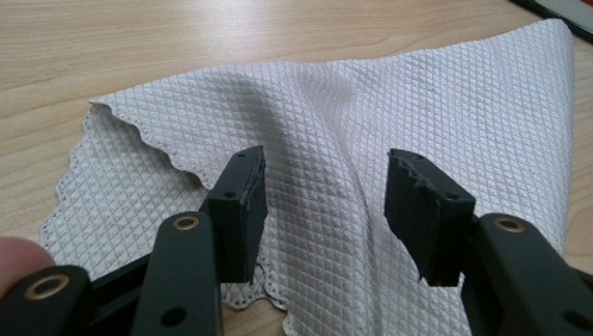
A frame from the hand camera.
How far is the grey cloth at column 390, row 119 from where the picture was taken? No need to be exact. 14 centimeters
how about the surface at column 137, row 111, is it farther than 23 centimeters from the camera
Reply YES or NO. NO
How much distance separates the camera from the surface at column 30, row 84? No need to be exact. 12 centimeters
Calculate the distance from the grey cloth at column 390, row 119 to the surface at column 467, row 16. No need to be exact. 12 centimeters
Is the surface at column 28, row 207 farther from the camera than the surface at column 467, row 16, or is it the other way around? the surface at column 467, row 16
